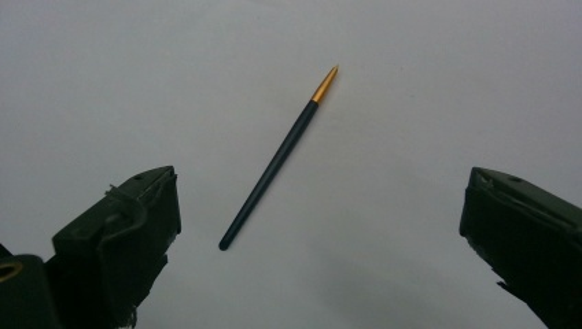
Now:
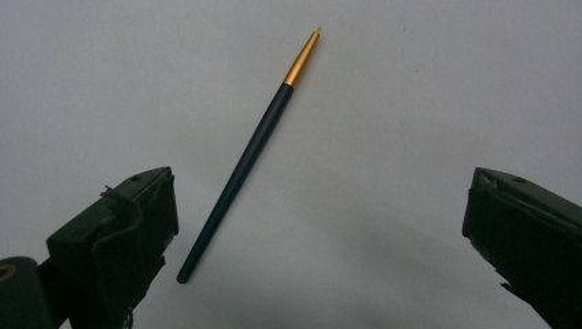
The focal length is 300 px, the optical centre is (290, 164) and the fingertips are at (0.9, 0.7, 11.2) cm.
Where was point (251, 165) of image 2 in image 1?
[282, 162]
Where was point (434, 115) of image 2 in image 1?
[429, 126]
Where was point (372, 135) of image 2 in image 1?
[381, 139]
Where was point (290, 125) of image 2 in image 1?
[315, 131]
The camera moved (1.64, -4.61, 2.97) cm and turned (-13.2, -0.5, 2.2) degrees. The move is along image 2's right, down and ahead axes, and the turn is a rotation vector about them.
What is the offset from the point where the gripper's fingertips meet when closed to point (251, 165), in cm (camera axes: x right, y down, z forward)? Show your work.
Same point in image 1: (282, 162)
Lens distortion: small
Corrected for the turn = (282, 162) rotated by (13.2, 0.5, -2.2) degrees = (283, 92)
Shift in y = 92 − 165 = -73 px
Pixels from centre = 92 − 164 = -72 px
Depth = (focal length × move down − pixels from centre × move ahead) ÷ shift = (300 × (-4.61) − (-72) × 2.97) ÷ (-73) = (-1383 − (-213.84)) ÷ (-73) = -1169.16 ÷ (-73) = 16.0 cm
Right of the camera = (x − centre x) × depth ÷ focal length = (251 − 290) × 16.0 ÷ 300 = -2.1 cm
Down from the camera = (y − centre y) × depth ÷ focal length = (165 − 164) × 16.0 ÷ 300 = 0.1 cm
Offset = (right, down, depth) − fingertips = (-2.1, 0.1, 16.0) − (0.9, 0.7, 11.2) = (-3.0, -0.6, 4.8) cm
Is that point where the fingertips would close? no
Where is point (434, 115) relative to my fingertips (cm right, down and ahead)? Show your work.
Same point in image 1: (429, 126)
Lens distortion: small
Corrected for the turn = (429, 126) rotated by (13.2, 0.5, -2.2) degrees = (438, 46)
Shift in y = 46 − 115 = -69 px
Pixels from centre = 46 − 164 = -118 px
Depth = (focal length × move down − pixels from centre × move ahead) ÷ shift = (300 × (-4.61) − (-118) × 2.97) ÷ (-69) = (-1383 − (-350.46)) ÷ (-69) = -1032.54 ÷ (-69) = 15.0 cm
Right of the camera = (x − centre x) × depth ÷ focal length = (434 − 290) × 15.0 ÷ 300 = 7.2 cm
Down from the camera = (y − centre y) × depth ÷ focal length = (115 − 164) × 15.0 ÷ 300 = -2.5 cm
Offset = (right, down, depth) − fingertips = (7.2, -2.5, 15.0) − (0.9, 0.7, 11.2) = (6.3, -3.2, 3.8) cm
Is that point where the fingertips would close? no
